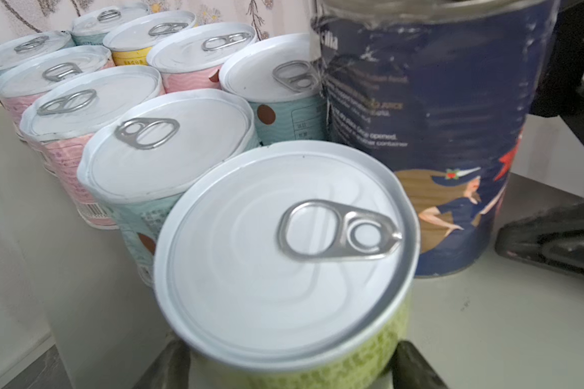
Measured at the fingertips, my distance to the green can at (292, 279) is 2.6 centimetres.
